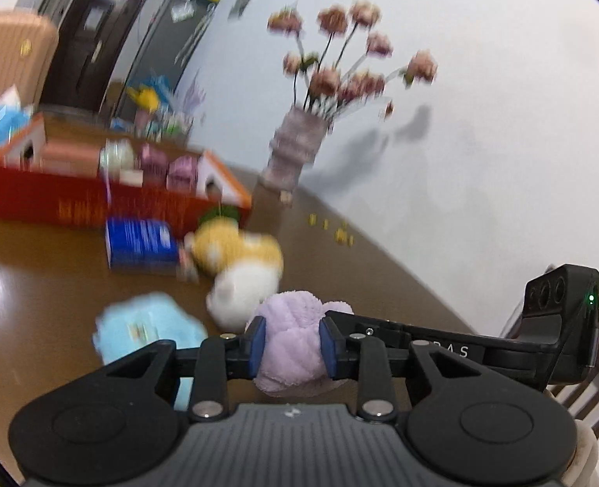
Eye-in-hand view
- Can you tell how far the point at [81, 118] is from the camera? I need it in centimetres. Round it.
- It's about 297 centimetres away.
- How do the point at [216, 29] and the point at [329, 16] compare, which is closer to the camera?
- The point at [329, 16] is the nearer one.
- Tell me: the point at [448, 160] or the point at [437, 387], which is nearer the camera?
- That would be the point at [437, 387].
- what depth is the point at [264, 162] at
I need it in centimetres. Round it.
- The point at [264, 162] sits about 125 centimetres away.
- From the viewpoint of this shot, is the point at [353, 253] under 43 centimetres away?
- No.
